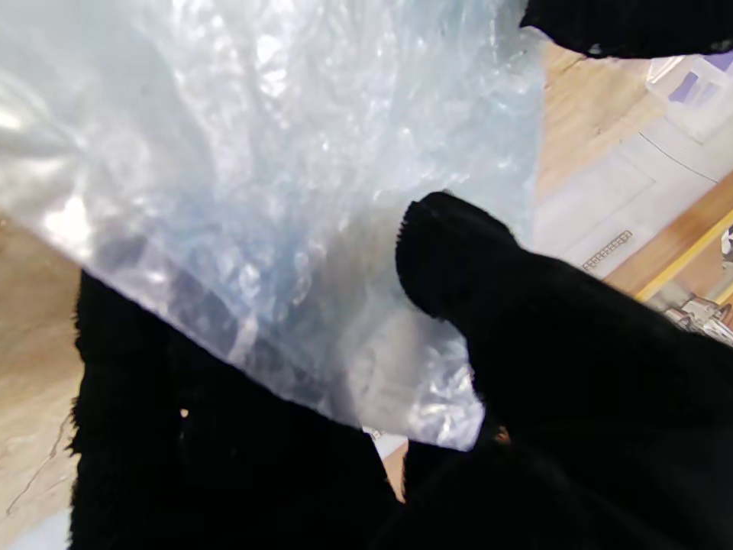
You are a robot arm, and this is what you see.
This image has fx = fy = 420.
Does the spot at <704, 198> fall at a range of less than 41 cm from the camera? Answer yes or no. No.
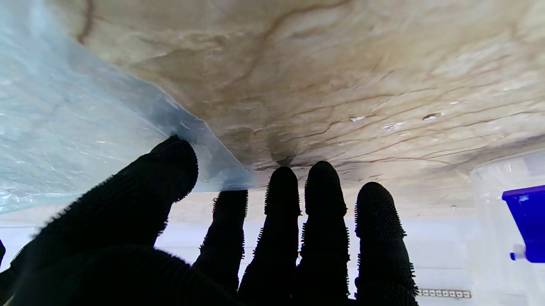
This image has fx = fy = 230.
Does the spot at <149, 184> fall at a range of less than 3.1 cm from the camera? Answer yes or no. No.
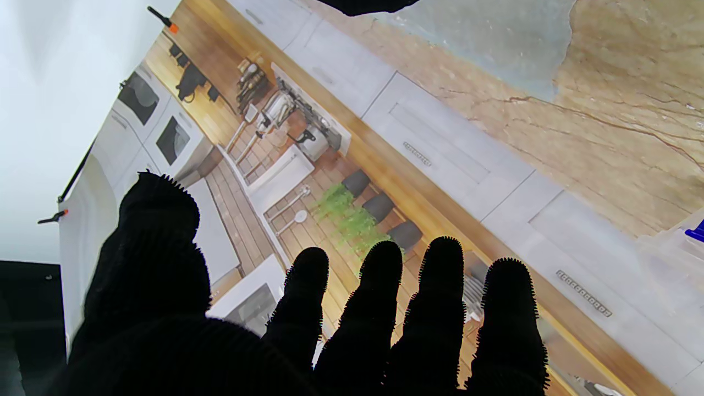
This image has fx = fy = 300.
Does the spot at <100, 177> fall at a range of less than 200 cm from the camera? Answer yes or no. Yes.
